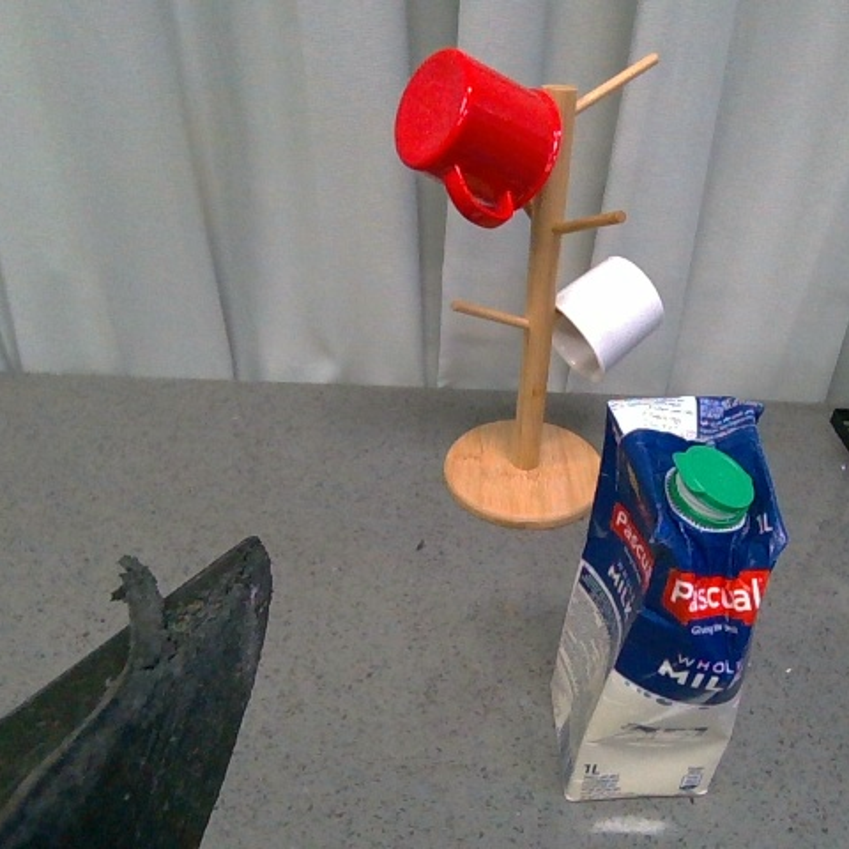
fingertip aim correction toward the glossy red mug at pixel (474,128): left 2.0 cm; up 2.2 cm
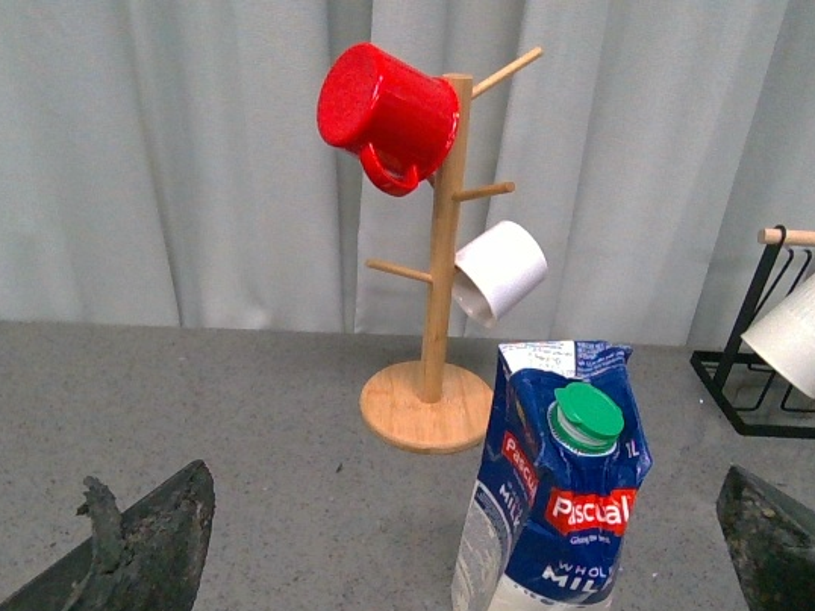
fingertip aim correction toward the red mug: left 2.2 cm; up 2.0 cm
